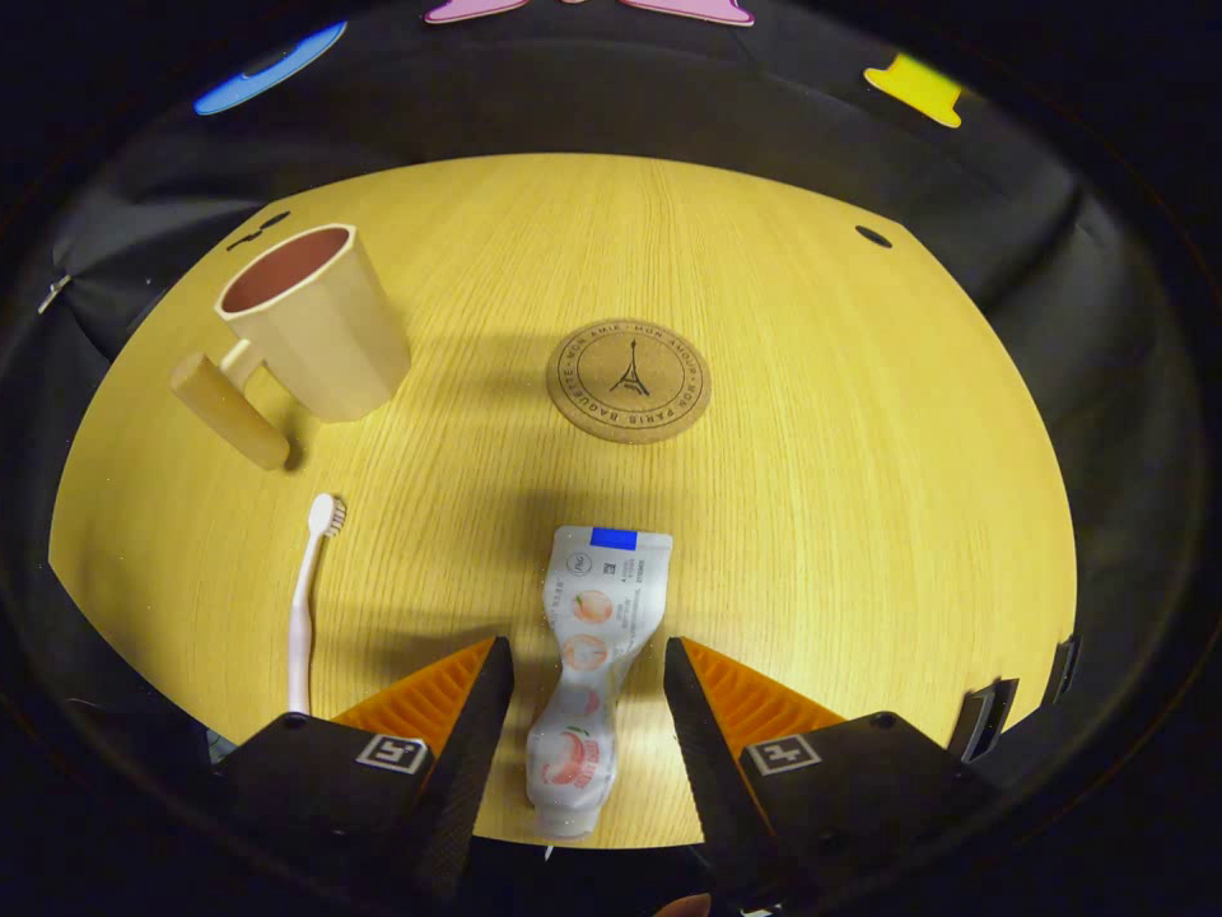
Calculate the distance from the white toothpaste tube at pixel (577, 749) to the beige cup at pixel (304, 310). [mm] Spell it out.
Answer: Two hundred thirty-five millimetres
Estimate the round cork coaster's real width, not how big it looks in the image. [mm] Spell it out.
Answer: One hundred millimetres
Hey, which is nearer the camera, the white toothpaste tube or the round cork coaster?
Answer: The white toothpaste tube
